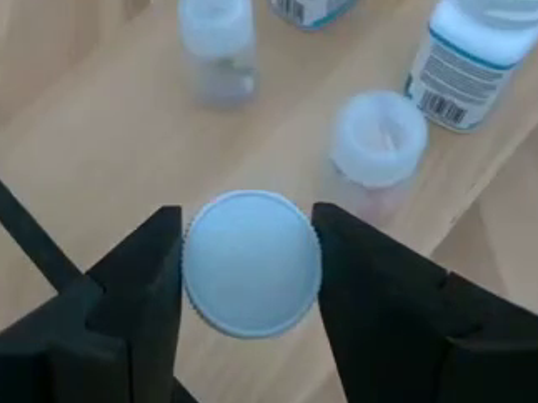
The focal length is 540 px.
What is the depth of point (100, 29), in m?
0.49
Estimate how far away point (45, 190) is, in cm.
25.8
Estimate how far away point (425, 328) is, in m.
0.06
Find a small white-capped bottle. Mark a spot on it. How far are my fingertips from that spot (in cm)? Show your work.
Where the fingertips would meet: pixel (243, 224), depth ≈ 10.9 cm
Small white-capped bottle: pixel (217, 32), depth ≈ 21.8 cm
Ahead = object depth − fingertip depth = 21.8 − 10.9 = 10.9 cm
Right of the fingertips ≈ 0.0 cm
Down from the fingertips ≈ -5.9 cm
Distance = √(ahead² + right² + down²) = √(10.9² + 0.0² + (-5.9)²) = 12.4 cm
